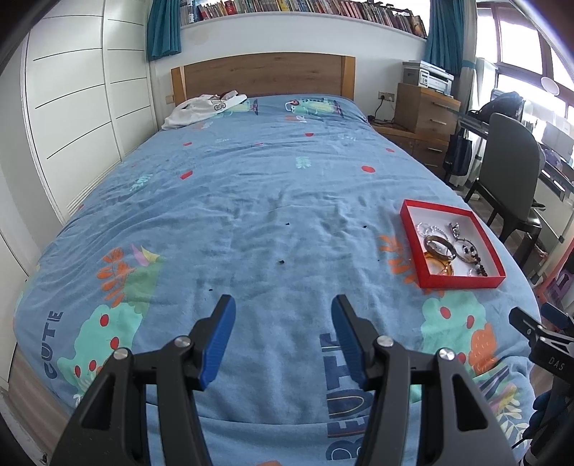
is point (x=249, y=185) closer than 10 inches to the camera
No

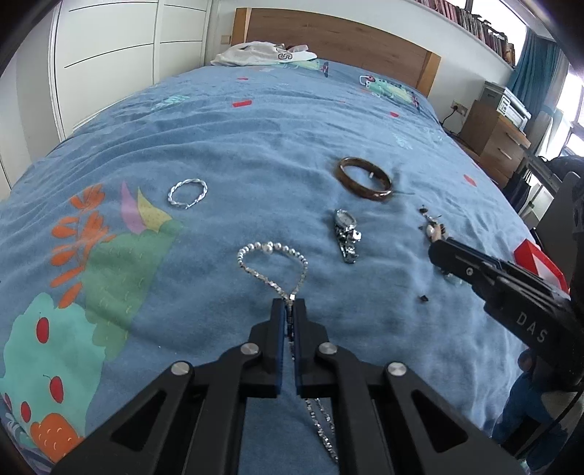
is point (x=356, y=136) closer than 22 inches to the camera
Yes

